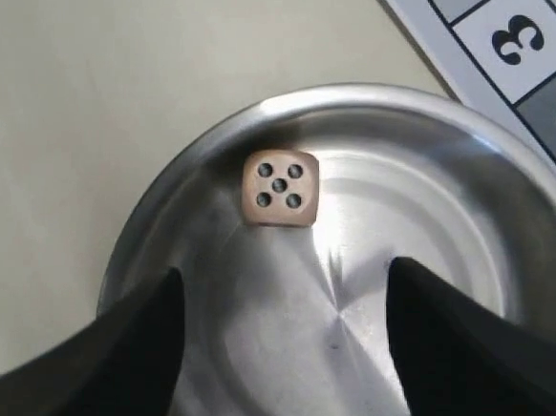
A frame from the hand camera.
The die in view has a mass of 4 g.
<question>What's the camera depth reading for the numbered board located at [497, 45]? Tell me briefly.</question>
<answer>21.5 centimeters.</answer>
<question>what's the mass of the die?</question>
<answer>The die has a mass of 4 g.</answer>
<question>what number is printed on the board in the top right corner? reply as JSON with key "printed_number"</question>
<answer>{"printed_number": 3}</answer>
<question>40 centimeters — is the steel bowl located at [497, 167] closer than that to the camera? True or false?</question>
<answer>true</answer>
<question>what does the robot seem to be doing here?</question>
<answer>It seems to be picking a die out of a metal dish or placing it there.</answer>
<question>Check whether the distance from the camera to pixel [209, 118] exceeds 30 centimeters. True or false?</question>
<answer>false</answer>
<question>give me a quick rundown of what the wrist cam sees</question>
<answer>A small tan die with dark pips sits inside a shiny round metal dish on a pale surface. Two dark, blurry gripper fingers come in from the bottom of the frame. Part of a white and grey board with a number printed on it shows in the top right corner.</answer>
